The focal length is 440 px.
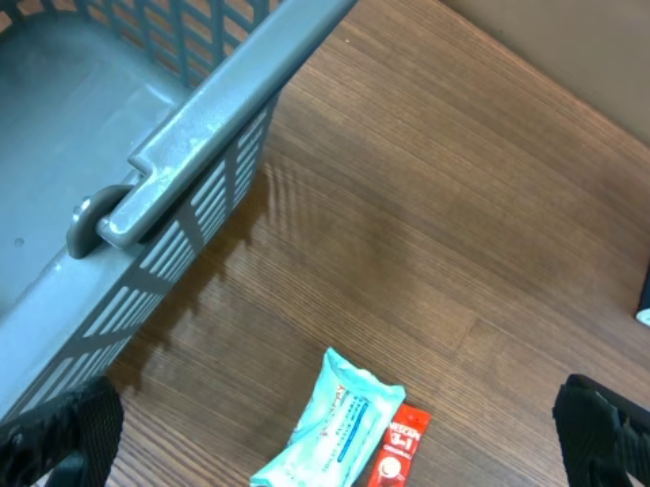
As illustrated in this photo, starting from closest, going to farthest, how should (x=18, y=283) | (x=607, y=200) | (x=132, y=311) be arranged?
(x=132, y=311) < (x=18, y=283) < (x=607, y=200)

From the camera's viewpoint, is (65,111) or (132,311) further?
(65,111)

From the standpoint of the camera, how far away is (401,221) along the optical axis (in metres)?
0.422

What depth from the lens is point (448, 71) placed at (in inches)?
18.27

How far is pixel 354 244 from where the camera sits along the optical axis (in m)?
0.410

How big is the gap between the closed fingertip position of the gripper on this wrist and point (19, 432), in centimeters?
5.7

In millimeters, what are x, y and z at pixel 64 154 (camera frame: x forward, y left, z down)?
(367, 214, -73)

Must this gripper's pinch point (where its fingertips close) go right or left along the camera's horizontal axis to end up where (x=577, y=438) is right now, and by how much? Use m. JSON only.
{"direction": "right", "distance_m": 0.048}

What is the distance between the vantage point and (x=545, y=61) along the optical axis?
47.4cm

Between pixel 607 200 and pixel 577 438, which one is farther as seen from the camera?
pixel 607 200

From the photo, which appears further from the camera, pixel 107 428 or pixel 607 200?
pixel 607 200

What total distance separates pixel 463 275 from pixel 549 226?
0.363 feet

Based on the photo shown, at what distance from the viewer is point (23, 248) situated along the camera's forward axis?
1.145 ft

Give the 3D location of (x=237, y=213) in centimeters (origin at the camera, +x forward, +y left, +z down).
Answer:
(40.2, 7.9, -2.8)

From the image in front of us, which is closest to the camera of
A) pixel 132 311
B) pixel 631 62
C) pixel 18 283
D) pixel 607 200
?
pixel 132 311

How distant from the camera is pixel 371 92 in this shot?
0.446 metres

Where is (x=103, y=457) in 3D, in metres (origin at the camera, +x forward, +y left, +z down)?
(0.091, 0.045, 0.044)

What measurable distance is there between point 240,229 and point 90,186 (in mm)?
126

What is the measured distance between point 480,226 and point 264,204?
21.2 centimetres

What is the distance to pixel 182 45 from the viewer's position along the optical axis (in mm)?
330

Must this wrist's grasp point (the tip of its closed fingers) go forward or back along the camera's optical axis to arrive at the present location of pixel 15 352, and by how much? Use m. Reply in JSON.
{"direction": "forward", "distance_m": 0.045}

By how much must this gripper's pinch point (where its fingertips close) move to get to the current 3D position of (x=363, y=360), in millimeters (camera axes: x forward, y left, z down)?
(295, -32, 70)

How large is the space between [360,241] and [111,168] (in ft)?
0.732

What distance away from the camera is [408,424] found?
37.7 centimetres

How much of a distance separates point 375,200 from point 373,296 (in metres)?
0.092

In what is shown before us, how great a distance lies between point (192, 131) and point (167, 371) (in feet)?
0.920

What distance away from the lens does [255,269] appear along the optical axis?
39.3 centimetres
